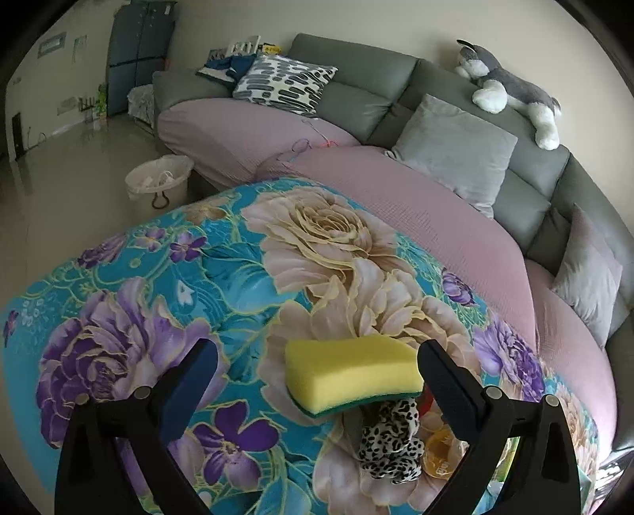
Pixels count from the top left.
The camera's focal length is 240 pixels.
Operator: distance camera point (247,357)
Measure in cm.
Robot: about 19.4 cm
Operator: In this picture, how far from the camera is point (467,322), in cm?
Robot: about 29.2 cm
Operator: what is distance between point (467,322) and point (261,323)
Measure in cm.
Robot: about 27.6 cm
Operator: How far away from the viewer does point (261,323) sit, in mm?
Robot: about 216 mm
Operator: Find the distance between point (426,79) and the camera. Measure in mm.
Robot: about 727 mm
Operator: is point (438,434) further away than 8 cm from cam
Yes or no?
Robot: yes
